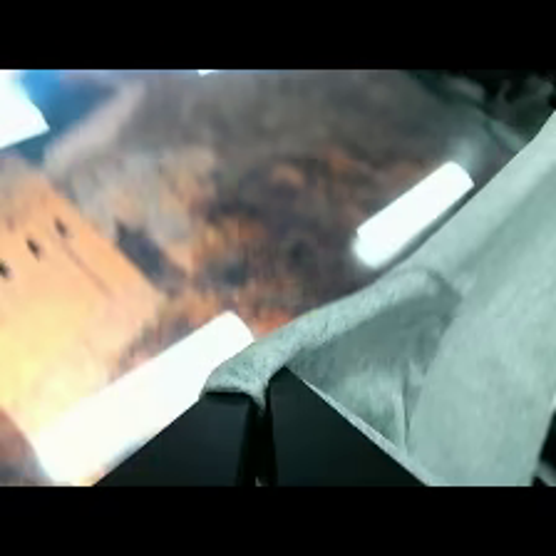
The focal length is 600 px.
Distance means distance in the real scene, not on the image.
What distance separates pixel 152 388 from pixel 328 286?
29.1 cm

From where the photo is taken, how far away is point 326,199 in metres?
0.93

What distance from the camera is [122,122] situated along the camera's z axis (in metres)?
0.92

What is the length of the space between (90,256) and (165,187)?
0.546 feet

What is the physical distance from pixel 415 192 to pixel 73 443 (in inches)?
25.93

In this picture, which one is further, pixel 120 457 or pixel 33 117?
pixel 33 117

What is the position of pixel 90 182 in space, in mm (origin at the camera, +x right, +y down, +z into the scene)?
(-235, -147, 831)

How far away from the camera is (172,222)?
0.83 meters

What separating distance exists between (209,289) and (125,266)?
0.366 feet

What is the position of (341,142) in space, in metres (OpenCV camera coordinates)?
(0.138, -0.244, 1.003)

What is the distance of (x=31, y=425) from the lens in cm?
61.8

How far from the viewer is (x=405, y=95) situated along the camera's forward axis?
1135 millimetres

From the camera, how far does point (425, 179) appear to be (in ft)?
3.30

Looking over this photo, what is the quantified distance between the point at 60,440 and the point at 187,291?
0.789 ft

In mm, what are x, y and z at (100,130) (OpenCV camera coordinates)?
(-239, -238, 900)

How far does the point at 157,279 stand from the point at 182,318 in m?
0.07

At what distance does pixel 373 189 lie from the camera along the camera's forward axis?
0.97 m

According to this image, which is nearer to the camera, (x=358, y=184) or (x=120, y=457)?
(x=120, y=457)

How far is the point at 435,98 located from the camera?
1141 mm

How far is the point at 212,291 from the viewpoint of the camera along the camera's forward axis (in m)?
0.78
